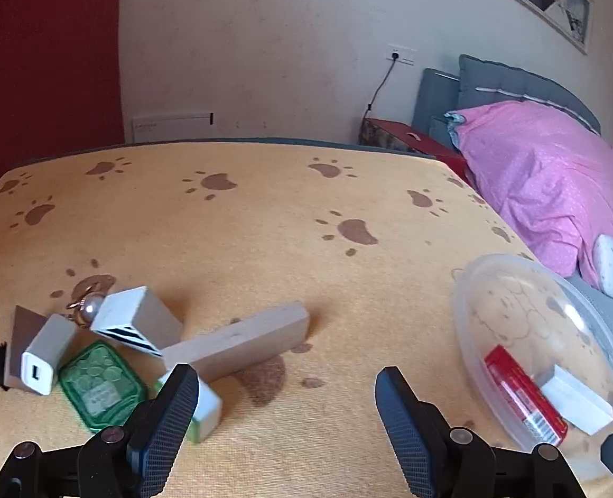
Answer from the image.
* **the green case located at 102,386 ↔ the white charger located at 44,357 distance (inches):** 1.5
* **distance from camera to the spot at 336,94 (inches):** 61.0
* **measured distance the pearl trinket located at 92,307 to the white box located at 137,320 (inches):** 1.9
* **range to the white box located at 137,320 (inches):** 6.5
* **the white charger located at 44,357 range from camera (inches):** 5.0
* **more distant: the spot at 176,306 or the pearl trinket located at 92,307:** spot at 176,306
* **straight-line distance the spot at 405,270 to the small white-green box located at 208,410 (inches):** 8.5
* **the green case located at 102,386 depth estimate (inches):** 5.5
